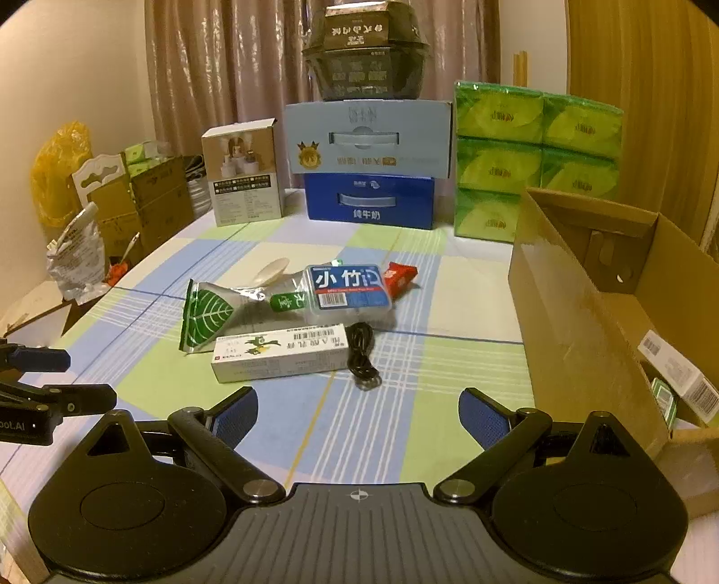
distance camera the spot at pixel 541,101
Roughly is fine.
35 centimeters

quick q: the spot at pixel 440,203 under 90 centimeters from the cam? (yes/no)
yes

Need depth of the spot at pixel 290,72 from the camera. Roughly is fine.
124 centimeters

